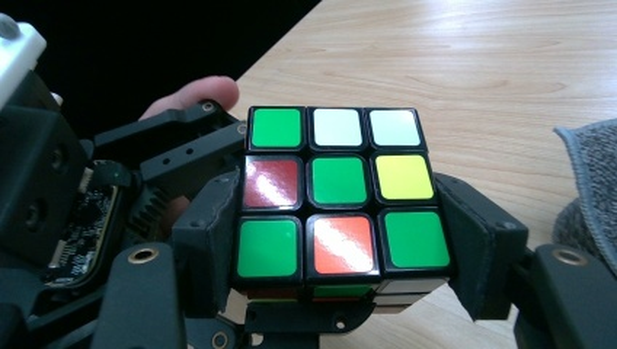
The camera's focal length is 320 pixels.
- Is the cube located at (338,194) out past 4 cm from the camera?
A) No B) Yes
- B
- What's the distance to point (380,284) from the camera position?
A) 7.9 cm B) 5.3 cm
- A
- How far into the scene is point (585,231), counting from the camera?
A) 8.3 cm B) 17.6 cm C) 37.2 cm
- B
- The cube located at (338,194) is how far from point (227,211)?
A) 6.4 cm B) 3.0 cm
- B
